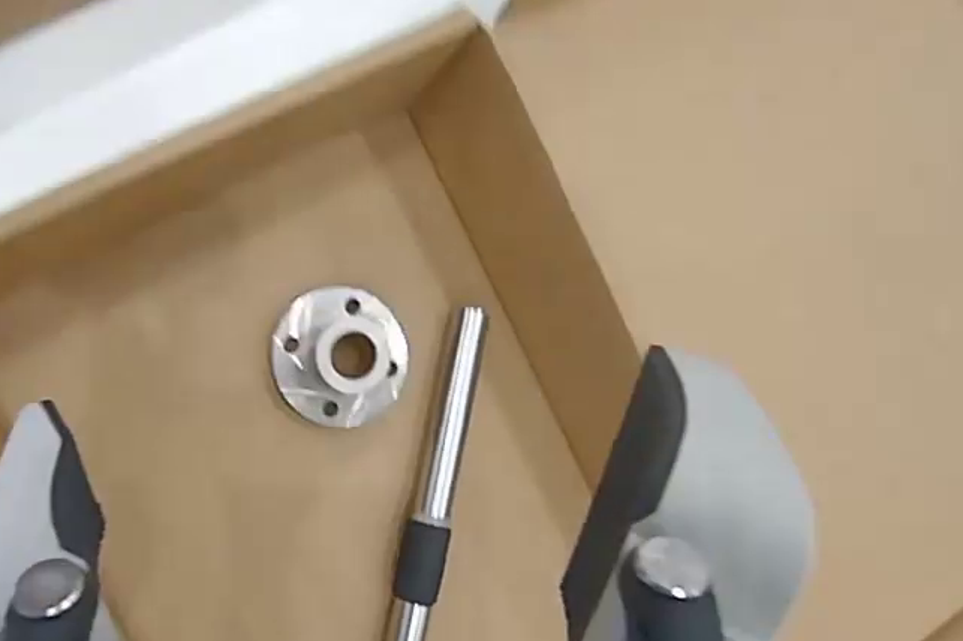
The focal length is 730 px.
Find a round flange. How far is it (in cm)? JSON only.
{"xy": [340, 352], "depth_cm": 29.1}
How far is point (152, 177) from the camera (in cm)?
22.0
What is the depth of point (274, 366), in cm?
28.3
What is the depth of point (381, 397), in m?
0.290
